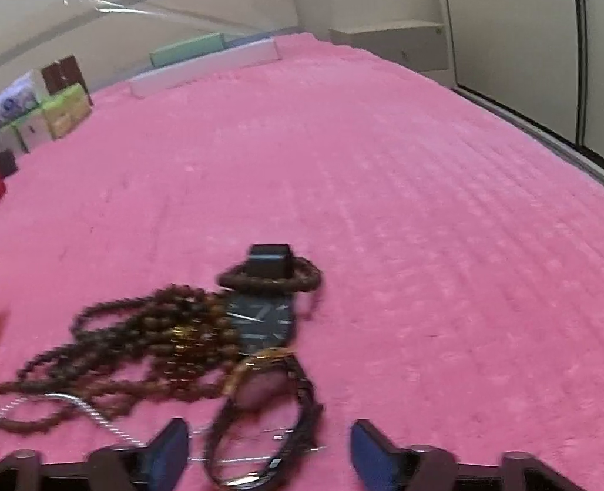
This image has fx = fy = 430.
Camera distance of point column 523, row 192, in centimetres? 31.7 centimetres
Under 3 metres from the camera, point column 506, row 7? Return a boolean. true
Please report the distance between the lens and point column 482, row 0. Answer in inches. 60.8 inches
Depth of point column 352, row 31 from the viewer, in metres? 1.672 metres
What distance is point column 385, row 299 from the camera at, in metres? 0.243 metres
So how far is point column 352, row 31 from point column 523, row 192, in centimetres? 160.2 centimetres
